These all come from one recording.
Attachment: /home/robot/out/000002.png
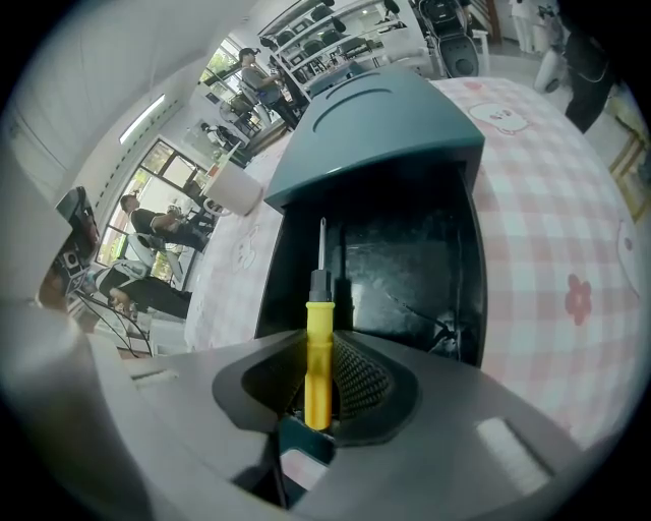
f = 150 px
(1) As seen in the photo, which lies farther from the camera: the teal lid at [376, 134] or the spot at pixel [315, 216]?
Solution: The spot at pixel [315, 216]
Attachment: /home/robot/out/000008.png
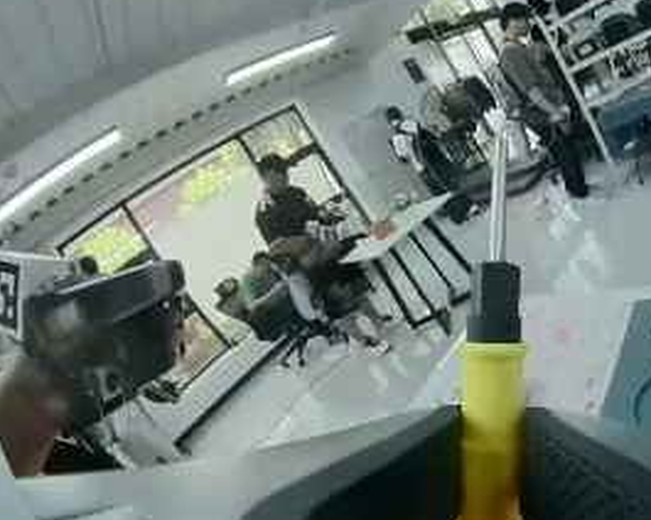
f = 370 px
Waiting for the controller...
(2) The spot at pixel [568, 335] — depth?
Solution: Approximately 47.2 centimeters
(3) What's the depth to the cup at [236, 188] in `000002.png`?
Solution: Approximately 24.8 centimeters
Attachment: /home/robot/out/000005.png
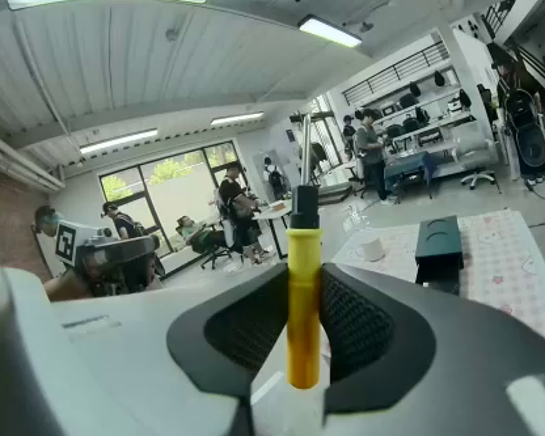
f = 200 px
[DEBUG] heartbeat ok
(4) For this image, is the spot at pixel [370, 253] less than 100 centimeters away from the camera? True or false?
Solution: True
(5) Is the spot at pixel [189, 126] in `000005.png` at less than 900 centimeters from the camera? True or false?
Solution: True
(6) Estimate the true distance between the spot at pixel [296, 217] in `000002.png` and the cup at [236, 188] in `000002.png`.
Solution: Approximately 20.3 centimeters
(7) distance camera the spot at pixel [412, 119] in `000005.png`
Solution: Approximately 257.7 centimeters
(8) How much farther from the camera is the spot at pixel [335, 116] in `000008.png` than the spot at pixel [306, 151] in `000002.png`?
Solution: 520.2 centimeters
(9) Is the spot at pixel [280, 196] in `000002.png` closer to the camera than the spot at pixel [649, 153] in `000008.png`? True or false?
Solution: True
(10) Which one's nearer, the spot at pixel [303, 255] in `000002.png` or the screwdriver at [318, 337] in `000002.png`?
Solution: The screwdriver at [318, 337] in `000002.png`
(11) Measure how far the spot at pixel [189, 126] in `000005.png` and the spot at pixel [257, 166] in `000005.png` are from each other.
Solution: Approximately 205.9 centimeters
